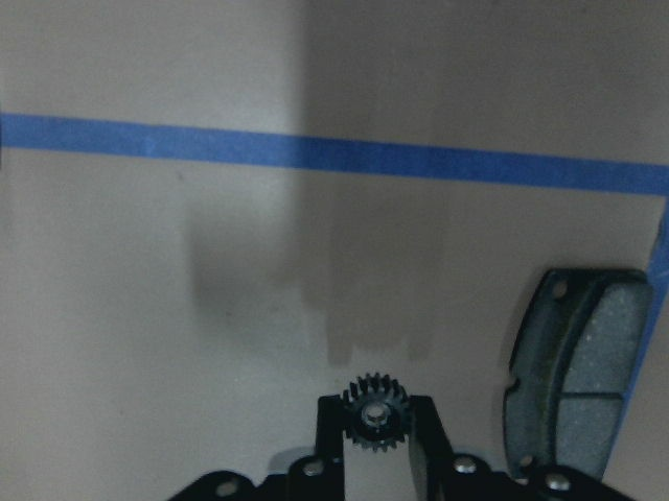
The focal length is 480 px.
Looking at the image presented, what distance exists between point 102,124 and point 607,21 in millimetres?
152

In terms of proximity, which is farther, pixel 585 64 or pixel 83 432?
pixel 83 432

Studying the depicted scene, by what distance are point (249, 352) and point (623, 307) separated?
129 millimetres

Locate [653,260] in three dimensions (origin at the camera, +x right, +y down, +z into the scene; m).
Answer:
(0.110, 0.003, 0.168)

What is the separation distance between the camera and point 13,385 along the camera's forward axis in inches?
6.83

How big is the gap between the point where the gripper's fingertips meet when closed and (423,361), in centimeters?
3.1

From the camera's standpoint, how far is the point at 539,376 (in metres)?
0.174

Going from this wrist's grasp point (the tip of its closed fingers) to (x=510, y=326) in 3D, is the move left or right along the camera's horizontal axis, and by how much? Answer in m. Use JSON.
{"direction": "right", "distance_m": 0.050}

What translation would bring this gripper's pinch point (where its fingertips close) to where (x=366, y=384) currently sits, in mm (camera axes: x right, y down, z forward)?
(-3, -16, -9)

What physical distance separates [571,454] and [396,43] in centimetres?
16.1

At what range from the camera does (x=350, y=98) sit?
14.5cm

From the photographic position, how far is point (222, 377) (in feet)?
0.577

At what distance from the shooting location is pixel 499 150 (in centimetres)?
15.3

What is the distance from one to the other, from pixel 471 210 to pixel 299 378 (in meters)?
0.085

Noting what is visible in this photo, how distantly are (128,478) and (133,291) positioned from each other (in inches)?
3.20

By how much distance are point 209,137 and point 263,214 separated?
29mm

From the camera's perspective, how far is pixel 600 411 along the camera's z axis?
0.176m

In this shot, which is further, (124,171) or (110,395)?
(110,395)

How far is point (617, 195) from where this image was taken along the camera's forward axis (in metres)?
0.159

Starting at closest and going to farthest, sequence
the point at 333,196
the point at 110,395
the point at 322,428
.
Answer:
the point at 322,428
the point at 333,196
the point at 110,395

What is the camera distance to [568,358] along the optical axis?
169 millimetres

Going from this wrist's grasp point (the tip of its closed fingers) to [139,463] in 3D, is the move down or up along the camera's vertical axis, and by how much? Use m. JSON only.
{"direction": "down", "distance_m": 0.025}

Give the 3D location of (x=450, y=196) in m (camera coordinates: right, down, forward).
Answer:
(0.036, -0.018, 0.157)

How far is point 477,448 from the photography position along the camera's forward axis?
0.192 metres

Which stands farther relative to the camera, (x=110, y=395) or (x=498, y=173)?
(x=110, y=395)

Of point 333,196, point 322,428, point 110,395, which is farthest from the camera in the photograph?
point 110,395

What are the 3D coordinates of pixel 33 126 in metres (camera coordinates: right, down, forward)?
(-0.090, -0.037, 0.144)
